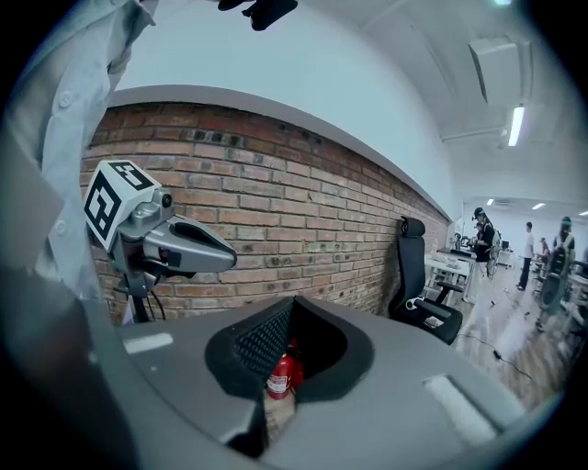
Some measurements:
Prompt: Is point 325,128 in front of point 331,295, as seen from the camera? Answer yes or no.
Response: yes

Prompt: Quick one: depth of point 308,110 (meters)? Digits only.
Response: 0.415

Prompt: point 169,209 further from lens than point 248,207
Answer yes or no.
Response: no

Prompt: Tell me the distance from the viewpoint to point 253,144. Give it in meters. Digits only.
Response: 0.488

Prompt: What distance is there between point 248,207 and point 246,180 (meters)? Digits only.
Response: 0.103

Prompt: How much distance separates the camera from point 246,180 (meters)? Digits only.
Response: 0.498

